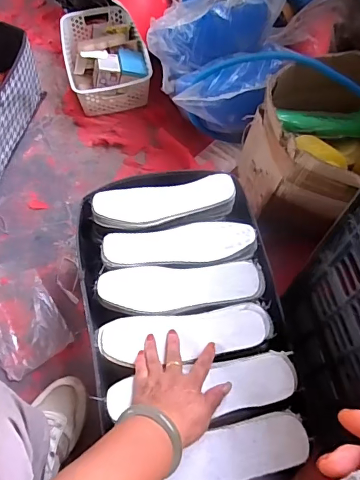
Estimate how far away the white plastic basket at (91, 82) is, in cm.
108.0
